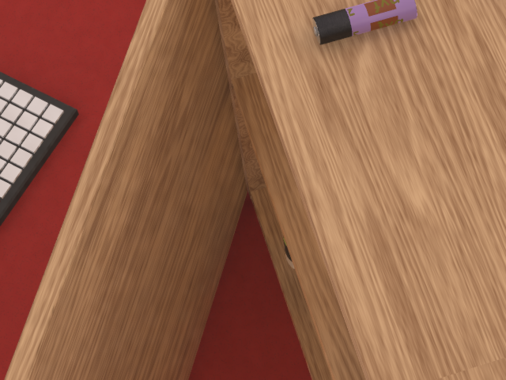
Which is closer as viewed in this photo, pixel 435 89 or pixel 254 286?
pixel 435 89

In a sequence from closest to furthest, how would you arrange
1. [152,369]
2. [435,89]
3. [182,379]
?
[435,89]
[152,369]
[182,379]

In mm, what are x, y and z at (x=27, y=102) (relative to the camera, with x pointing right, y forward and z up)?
(-231, 1350, 89)

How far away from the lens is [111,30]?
1402 millimetres

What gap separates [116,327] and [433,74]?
0.288 meters

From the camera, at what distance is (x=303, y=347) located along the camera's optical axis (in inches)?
47.77

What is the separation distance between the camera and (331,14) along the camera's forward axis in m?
0.841

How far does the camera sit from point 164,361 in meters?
1.106

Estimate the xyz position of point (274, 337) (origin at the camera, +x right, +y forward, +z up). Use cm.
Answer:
(2.0, 123.9, -13.8)

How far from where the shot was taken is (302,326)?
4.010 feet

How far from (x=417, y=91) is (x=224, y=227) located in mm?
432

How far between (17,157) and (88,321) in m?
0.492

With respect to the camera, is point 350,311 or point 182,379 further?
point 182,379

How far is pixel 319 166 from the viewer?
2.672 feet

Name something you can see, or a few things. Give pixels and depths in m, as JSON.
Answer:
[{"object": "battery", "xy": [362, 19], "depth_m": 0.839}]

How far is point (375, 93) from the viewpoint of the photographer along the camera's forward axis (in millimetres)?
834

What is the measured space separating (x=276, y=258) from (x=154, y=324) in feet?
0.775

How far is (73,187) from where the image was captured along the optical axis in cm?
132.3
